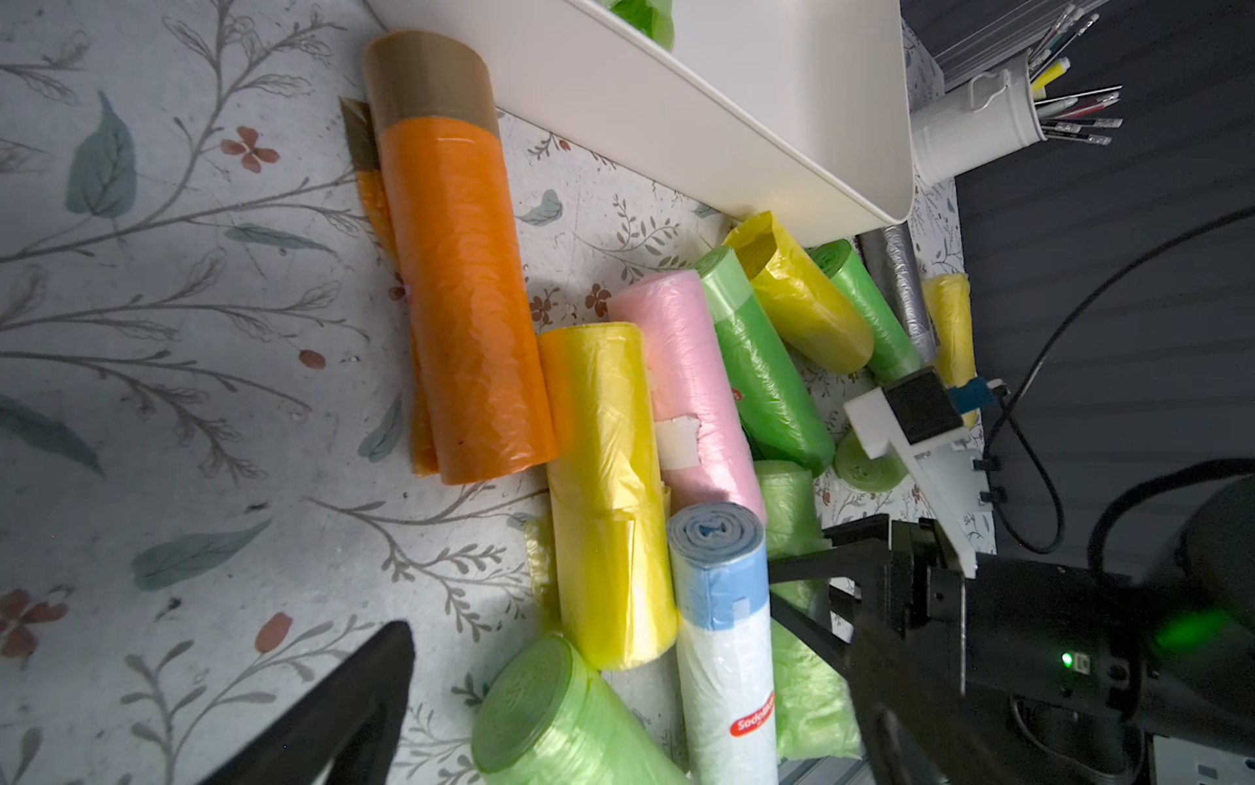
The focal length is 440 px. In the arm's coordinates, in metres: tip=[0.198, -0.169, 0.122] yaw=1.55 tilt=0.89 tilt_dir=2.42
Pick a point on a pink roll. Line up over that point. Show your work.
Pink roll: pixel (703, 448)
Spot straight below the gripper: (462, 562)
Offset right in the image ≈ 0.095 m
Offset up in the image ≈ 0.044 m
Image right, in the arm's axes = (cos(yaw), sin(yaw)) = (cos(1.55), sin(1.55)) = (0.021, 1.000)
Image up, in the arm's axes = (-sin(yaw), cos(yaw)) = (-1.000, 0.021)
Move = offset right * image right + offset up * image up = 0.095 * (0.021, 1.000) + 0.044 * (-1.000, 0.021) = (-0.042, 0.096) m
New position = tip + move = (0.198, -0.169) + (-0.042, 0.096) = (0.156, -0.073) m
Length of the move = sqrt((-0.042)^2 + 0.096^2) = 0.105 m
Lined up before moving (within 0.02 m)? 0.105 >= 0.02, so no
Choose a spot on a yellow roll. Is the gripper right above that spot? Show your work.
Yellow roll: pixel (616, 598)
Spot straight below the gripper: (462, 562)
Offset right in the image ≈ 0.046 m
Offset up in the image ≈ -0.011 m
Image right, in the arm's axes = (cos(yaw), sin(yaw)) = (cos(1.55), sin(1.55)) = (0.021, 1.000)
Image up, in the arm's axes = (-sin(yaw), cos(yaw)) = (-1.000, 0.021)
Move = offset right * image right + offset up * image up = 0.046 * (0.021, 1.000) + (-0.011) * (-1.000, 0.021) = (0.012, 0.046) m
New position = tip + move = (0.198, -0.169) + (0.012, 0.046) = (0.210, -0.123) m
Length of the move = sqrt(0.012^2 + 0.046^2) = 0.048 m
Lined up (within 0.02 m)? 0.048 >= 0.02, so no
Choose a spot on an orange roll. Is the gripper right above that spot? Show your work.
Orange roll: pixel (442, 156)
Spot straight below the gripper: (462, 562)
Offset right in the image ≈ -0.029 m
Offset up in the image ≈ 0.133 m
Image right, in the arm's axes = (cos(yaw), sin(yaw)) = (cos(1.55), sin(1.55)) = (0.021, 1.000)
Image up, in the arm's axes = (-sin(yaw), cos(yaw)) = (-1.000, 0.021)
Move = offset right * image right + offset up * image up = -0.029 * (0.021, 1.000) + 0.133 * (-1.000, 0.021) = (-0.134, -0.026) m
New position = tip + move = (0.198, -0.169) + (-0.134, -0.026) = (0.064, -0.195) m
Length of the move = sqrt((-0.134)^2 + (-0.026)^2) = 0.136 m
Lined up (within 0.02 m)? 0.136 >= 0.02, so no
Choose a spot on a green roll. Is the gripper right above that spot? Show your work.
Green roll: pixel (782, 423)
Spot straight below the gripper: (462, 562)
Offset right in the image ≈ 0.173 m
Offset up in the image ≈ 0.061 m
Image right, in the arm's axes = (cos(yaw), sin(yaw)) = (cos(1.55), sin(1.55)) = (0.021, 1.000)
Image up, in the arm's axes = (-sin(yaw), cos(yaw)) = (-1.000, 0.021)
Move = offset right * image right + offset up * image up = 0.173 * (0.021, 1.000) + 0.061 * (-1.000, 0.021) = (-0.057, 0.174) m
New position = tip + move = (0.198, -0.169) + (-0.057, 0.174) = (0.141, 0.005) m
Length of the move = sqrt((-0.057)^2 + 0.174^2) = 0.183 m
Lined up (within 0.02 m)? 0.183 >= 0.02, so no
